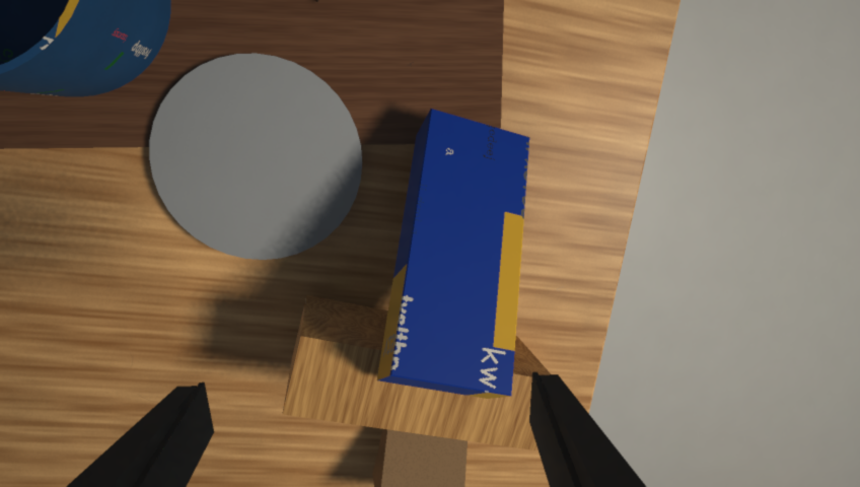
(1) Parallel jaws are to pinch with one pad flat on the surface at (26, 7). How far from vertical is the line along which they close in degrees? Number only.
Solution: 0
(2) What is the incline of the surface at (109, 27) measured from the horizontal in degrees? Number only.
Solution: 90
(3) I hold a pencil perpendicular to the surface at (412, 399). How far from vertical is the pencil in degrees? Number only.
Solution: 0
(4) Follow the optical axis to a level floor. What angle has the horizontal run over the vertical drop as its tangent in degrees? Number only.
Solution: 16
